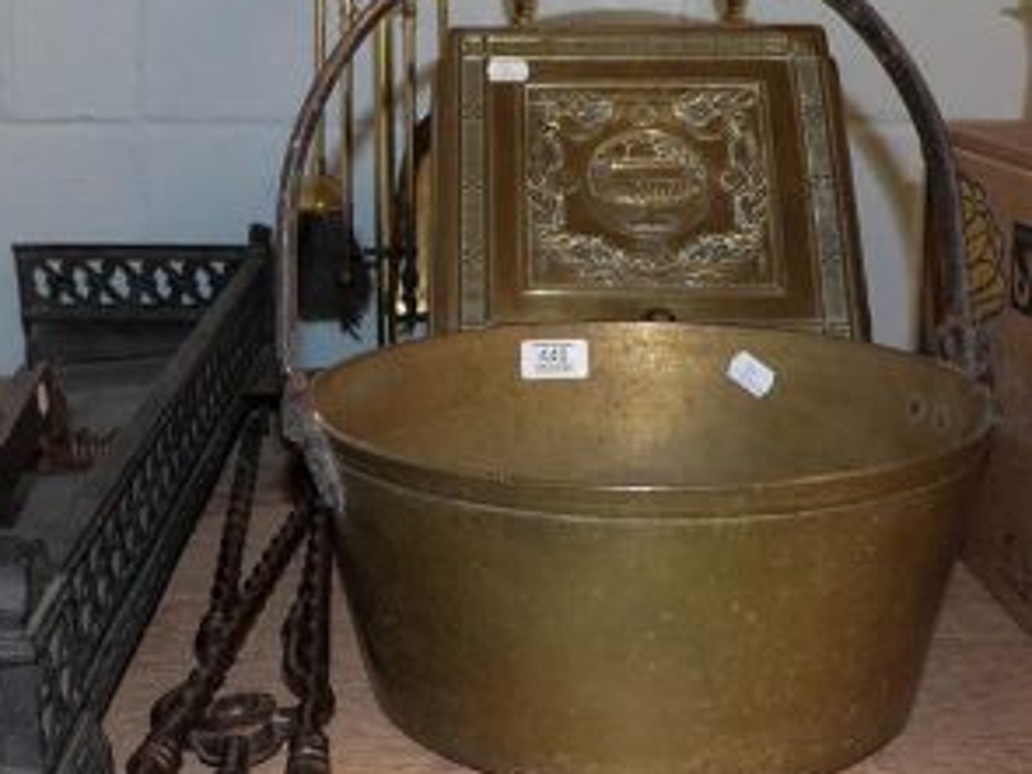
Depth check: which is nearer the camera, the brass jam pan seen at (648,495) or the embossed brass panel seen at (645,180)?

brass jam pan

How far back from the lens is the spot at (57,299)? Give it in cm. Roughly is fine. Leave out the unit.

203

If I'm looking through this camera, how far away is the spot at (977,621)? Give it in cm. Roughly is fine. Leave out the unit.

160

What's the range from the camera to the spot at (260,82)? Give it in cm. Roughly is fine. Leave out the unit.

200

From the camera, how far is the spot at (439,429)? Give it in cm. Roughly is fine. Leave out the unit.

159

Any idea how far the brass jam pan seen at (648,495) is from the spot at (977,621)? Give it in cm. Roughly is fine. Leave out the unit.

42

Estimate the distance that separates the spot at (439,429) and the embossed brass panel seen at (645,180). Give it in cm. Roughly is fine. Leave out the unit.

27

